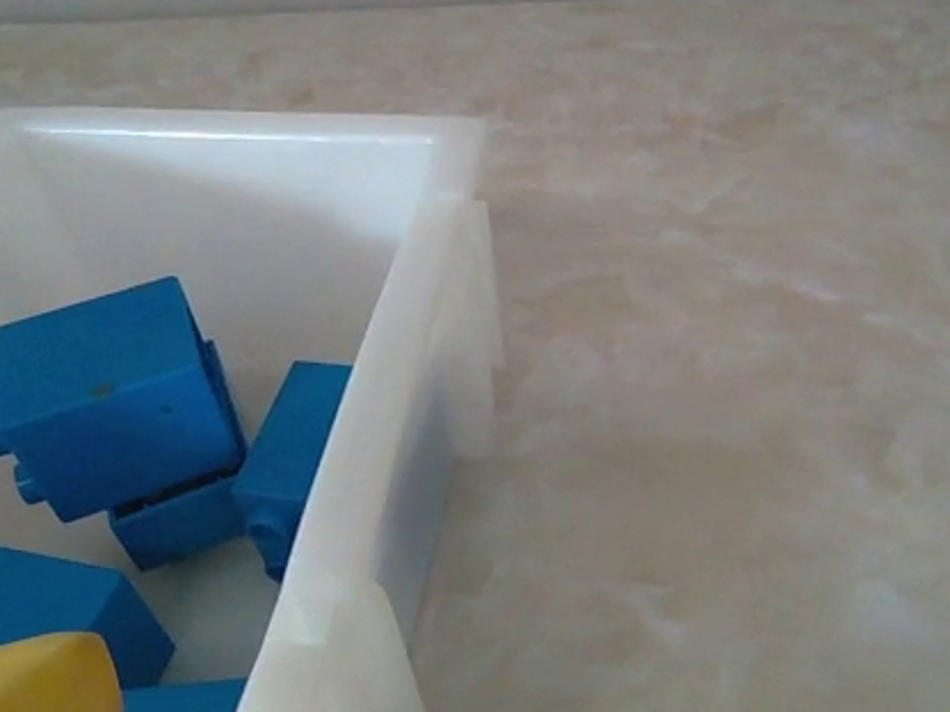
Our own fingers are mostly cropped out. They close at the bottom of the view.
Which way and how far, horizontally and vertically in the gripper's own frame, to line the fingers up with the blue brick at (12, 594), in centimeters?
left 10.3 cm, down 4.3 cm
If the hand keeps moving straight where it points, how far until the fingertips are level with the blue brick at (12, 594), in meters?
around 0.061 m
